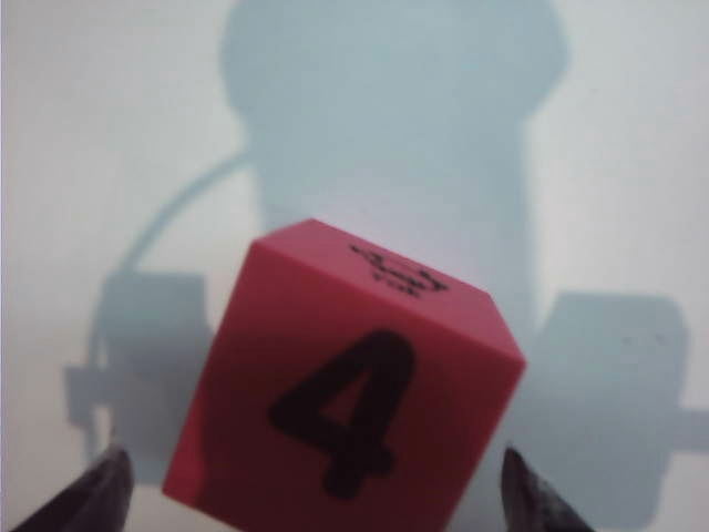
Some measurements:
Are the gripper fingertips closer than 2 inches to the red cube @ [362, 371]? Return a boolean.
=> true
